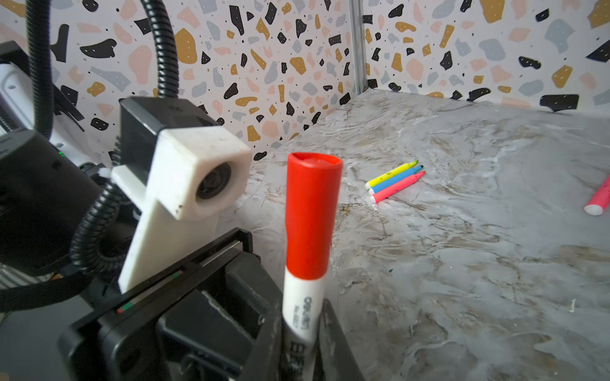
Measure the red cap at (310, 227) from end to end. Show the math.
Physical span: about 3.8 cm
Edges: (307, 279), (315, 153)
Span in pixels = sqrt((315 - 307)^2 + (279 - 153)^2) = 126 px
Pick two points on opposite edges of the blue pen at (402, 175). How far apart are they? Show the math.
Physical span: about 12.4 cm
Edges: (368, 192), (422, 166)
Span in pixels = sqrt((422 - 368)^2 + (192 - 166)^2) = 60 px
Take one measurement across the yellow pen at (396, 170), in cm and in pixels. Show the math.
Physical span: about 12.5 cm
Edges: (365, 187), (417, 160)
Span in pixels = sqrt((417 - 365)^2 + (187 - 160)^2) = 59 px
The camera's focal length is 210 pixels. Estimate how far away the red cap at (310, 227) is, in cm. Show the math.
Depth = focal length * physical span / span in pixels = 210 * 3.8 / 126 = 6.3 cm
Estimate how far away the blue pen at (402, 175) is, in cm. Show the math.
Depth = focal length * physical span / span in pixels = 210 * 12.4 / 60 = 43.4 cm
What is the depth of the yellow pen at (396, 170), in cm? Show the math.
Depth = focal length * physical span / span in pixels = 210 * 12.5 / 59 = 44.5 cm
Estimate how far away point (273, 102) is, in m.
0.677
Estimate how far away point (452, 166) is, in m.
0.419
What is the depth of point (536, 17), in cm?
43.3
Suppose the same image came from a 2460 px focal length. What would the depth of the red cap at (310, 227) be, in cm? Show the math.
Depth = focal length * physical span / span in pixels = 2460 * 3.8 / 126 = 74.2 cm
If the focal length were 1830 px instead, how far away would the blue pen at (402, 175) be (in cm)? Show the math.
Depth = focal length * physical span / span in pixels = 1830 * 12.4 / 60 = 378.2 cm
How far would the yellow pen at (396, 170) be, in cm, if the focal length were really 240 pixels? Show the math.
Depth = focal length * physical span / span in pixels = 240 * 12.5 / 59 = 50.8 cm
